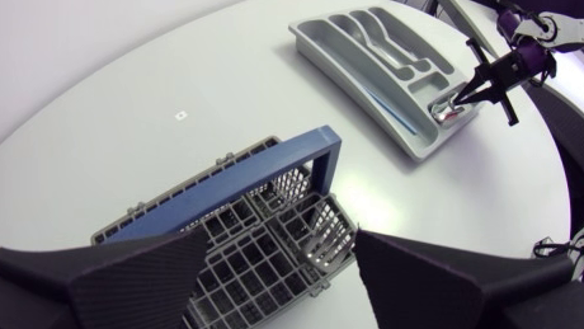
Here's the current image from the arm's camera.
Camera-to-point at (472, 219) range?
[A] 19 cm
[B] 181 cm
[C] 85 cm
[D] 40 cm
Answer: D
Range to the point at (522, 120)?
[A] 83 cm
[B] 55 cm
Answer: B
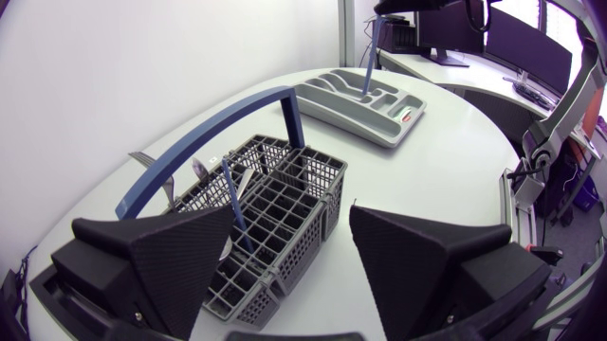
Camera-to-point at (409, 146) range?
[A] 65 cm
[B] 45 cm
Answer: B
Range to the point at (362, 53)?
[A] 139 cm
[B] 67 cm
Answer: A
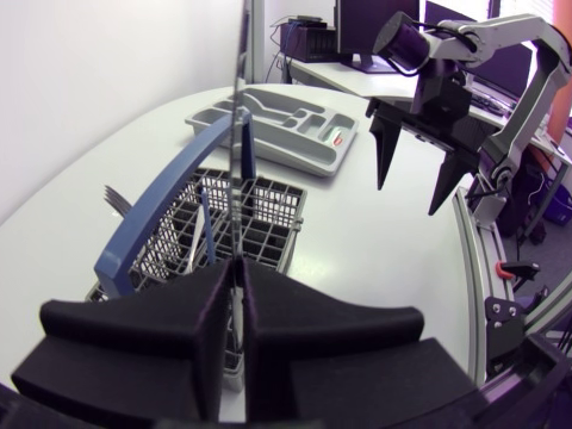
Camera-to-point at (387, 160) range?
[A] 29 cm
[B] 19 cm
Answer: A
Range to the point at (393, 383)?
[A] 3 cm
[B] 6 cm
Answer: A
